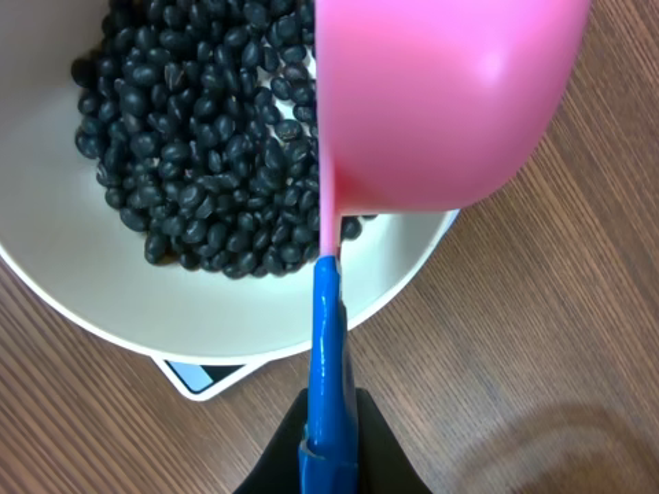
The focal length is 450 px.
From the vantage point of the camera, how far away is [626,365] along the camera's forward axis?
247mm

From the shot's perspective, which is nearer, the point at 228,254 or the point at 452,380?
the point at 228,254

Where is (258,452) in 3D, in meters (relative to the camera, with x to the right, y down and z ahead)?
(-0.044, 0.127, 0.275)

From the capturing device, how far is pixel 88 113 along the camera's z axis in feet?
0.60

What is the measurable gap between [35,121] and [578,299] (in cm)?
27.2

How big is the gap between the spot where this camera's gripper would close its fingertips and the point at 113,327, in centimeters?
9.9

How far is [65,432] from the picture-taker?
283mm

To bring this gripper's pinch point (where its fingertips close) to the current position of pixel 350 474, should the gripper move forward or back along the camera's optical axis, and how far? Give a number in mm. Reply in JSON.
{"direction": "back", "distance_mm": 32}

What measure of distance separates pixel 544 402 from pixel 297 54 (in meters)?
0.23

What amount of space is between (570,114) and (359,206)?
7.20 inches

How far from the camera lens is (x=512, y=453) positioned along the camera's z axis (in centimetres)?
26.3

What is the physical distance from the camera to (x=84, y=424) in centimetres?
28.1

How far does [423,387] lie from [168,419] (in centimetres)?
15.7

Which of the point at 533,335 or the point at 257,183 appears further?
the point at 533,335

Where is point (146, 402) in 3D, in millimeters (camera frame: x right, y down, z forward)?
(-113, 96, 274)

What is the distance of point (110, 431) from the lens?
28.0 cm

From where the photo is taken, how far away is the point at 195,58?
178mm

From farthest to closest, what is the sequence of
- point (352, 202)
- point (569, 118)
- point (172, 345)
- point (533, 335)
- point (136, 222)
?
1. point (533, 335)
2. point (569, 118)
3. point (136, 222)
4. point (172, 345)
5. point (352, 202)

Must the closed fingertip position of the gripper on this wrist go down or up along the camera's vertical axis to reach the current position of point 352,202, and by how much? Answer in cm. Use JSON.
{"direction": "up", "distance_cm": 4.4}

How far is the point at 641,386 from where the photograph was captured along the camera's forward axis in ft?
0.82

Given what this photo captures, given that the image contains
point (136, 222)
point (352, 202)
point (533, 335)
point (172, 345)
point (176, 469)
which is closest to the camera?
point (352, 202)

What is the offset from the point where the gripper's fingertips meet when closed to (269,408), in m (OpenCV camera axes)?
(-0.037, 0.062, 0.174)

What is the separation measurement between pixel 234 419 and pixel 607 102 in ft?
0.89

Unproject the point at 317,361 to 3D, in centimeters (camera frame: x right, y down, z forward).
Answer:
(-0.2, 1.8, 6.9)

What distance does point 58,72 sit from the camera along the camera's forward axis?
0.18 m

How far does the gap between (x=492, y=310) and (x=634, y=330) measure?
80 millimetres

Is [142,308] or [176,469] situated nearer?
[142,308]
